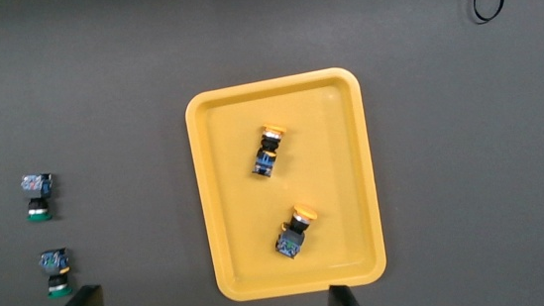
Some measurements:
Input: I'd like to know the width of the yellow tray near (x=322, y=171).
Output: 26.3 cm
